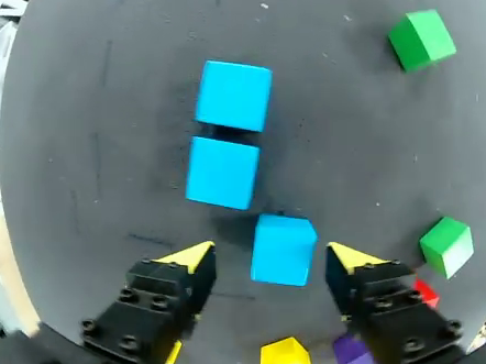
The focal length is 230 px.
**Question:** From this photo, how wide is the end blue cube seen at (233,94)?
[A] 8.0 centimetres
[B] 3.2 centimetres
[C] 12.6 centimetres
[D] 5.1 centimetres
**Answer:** B

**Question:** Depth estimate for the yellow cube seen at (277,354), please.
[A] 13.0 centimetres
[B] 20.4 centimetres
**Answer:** A

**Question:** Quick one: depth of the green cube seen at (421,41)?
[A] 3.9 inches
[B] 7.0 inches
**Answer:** A

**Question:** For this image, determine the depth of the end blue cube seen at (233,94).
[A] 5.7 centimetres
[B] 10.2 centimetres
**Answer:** B

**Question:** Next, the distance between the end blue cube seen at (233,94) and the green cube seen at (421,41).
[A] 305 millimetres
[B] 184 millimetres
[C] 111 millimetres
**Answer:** C

